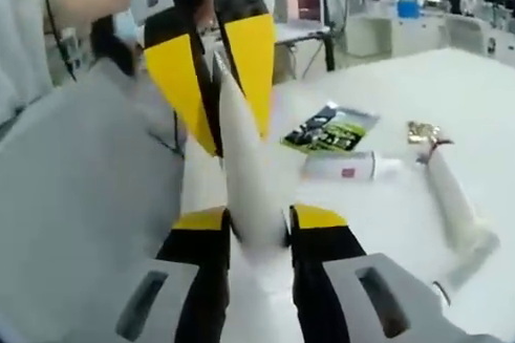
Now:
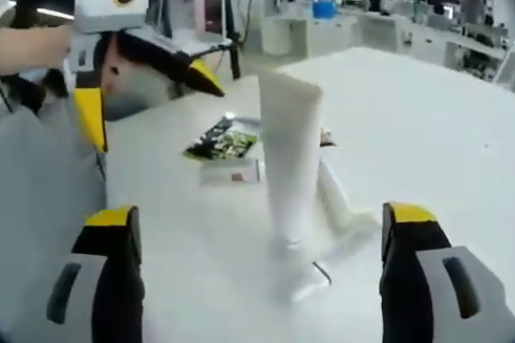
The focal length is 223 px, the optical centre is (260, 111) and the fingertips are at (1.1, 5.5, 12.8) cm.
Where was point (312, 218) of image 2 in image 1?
[428, 226]
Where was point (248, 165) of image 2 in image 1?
[360, 159]
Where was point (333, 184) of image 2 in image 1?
[454, 187]
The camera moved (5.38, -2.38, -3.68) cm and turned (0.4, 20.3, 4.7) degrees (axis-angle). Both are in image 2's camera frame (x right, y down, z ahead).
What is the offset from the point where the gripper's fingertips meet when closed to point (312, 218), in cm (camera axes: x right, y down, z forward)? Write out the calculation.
In image 1: (428, 226)
Lens distortion: too large to triangulate
Depth ≈ 24.4 cm
Right of the camera ≈ 6.3 cm
Down from the camera ≈ 13.1 cm
Offset = (right, down, depth) - fingertips = (6.3, 13.1, 24.4) - (1.1, 5.5, 12.8) = (5.2, 7.6, 11.6) cm
Between the fingers? no
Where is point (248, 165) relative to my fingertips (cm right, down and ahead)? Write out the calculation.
In image 1: (360, 159)
Lens distortion: too large to triangulate
Depth ≈ 30.4 cm
Right of the camera ≈ -1.7 cm
Down from the camera ≈ 7.6 cm
Offset = (right, down, depth) - fingertips = (-1.7, 7.6, 30.4) - (1.1, 5.5, 12.8) = (-2.8, 2.1, 17.6) cm
Between the fingers? no
